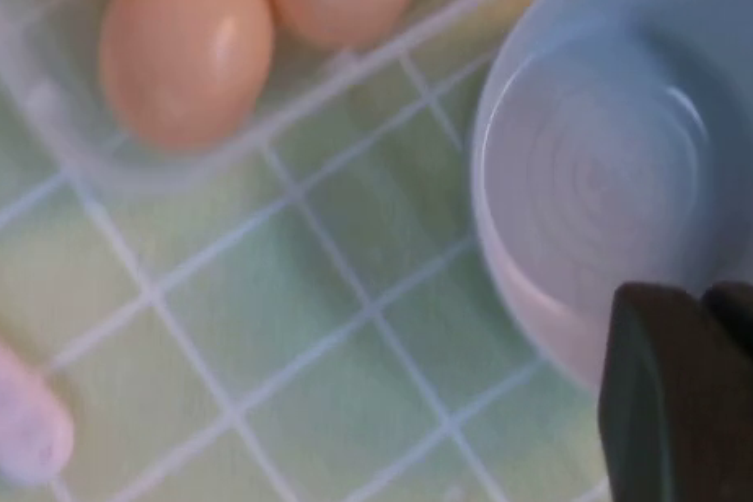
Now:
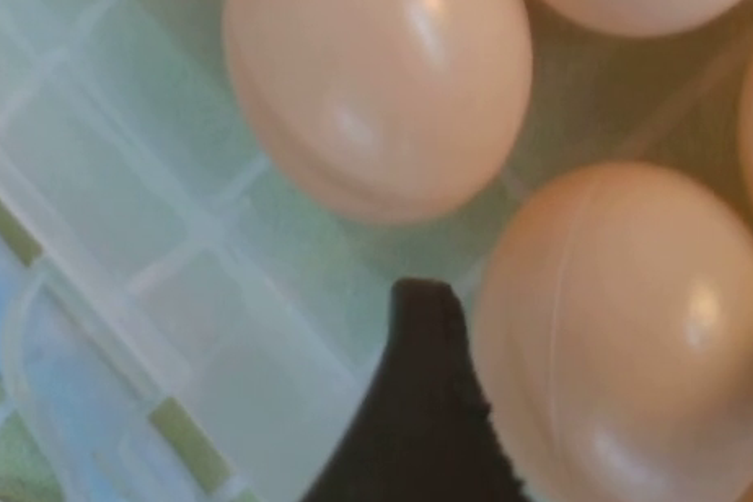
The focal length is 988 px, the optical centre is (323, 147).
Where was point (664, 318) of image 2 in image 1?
out of view
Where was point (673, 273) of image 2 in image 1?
out of view
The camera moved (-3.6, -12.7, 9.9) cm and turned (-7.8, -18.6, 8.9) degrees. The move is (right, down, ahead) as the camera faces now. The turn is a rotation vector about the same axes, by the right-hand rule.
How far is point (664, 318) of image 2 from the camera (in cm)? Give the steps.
Same point in image 1: out of view, so can't triangulate
Depth ≈ 12.7 cm
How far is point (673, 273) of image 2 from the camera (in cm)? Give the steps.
Same point in image 1: out of view, so can't triangulate
Depth ≈ 12.8 cm
